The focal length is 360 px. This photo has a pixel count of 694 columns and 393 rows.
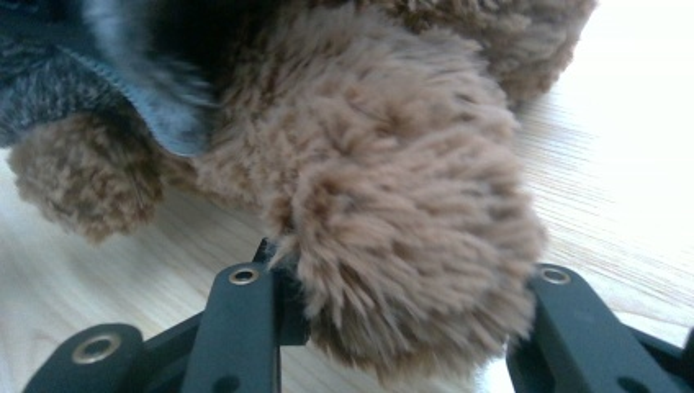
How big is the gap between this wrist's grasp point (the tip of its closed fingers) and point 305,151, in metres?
0.047

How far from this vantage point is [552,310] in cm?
6.2

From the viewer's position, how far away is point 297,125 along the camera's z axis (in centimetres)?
7.4

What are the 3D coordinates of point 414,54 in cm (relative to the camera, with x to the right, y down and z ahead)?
(1.5, -3.0, 7.6)

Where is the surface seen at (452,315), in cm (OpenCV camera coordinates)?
(1.8, 2.0, 6.1)

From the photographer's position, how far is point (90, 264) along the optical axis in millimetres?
178

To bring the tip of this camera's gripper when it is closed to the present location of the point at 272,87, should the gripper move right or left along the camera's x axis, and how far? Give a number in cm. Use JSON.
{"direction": "left", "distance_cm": 2.5}

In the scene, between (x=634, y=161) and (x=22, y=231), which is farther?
(x=22, y=231)

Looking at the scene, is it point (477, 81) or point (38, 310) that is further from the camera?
point (38, 310)

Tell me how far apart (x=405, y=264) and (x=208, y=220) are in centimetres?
14.3

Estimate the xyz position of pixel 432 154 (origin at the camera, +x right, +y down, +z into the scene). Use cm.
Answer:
(1.6, -0.8, 6.7)

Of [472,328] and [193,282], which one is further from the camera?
[193,282]

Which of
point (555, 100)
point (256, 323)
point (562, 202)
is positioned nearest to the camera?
point (256, 323)

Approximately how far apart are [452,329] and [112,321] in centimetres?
15.4

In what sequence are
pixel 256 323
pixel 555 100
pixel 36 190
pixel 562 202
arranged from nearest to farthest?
pixel 256 323, pixel 36 190, pixel 562 202, pixel 555 100

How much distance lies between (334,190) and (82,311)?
159 millimetres

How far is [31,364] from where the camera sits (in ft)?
0.484

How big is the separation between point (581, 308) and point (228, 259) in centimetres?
13.7

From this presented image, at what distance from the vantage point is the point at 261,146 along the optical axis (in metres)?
0.077

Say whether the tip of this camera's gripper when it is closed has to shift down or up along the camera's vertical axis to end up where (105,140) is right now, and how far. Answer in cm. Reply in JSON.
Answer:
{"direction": "up", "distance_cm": 2.5}

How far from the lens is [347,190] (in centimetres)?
6.6

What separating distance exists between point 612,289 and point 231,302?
0.122m

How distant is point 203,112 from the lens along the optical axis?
8.3 centimetres

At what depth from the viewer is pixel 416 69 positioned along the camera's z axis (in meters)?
0.074

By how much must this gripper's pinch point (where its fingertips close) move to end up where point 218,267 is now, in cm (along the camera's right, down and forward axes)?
(-6.6, 2.6, 4.7)

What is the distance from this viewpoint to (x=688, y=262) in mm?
118
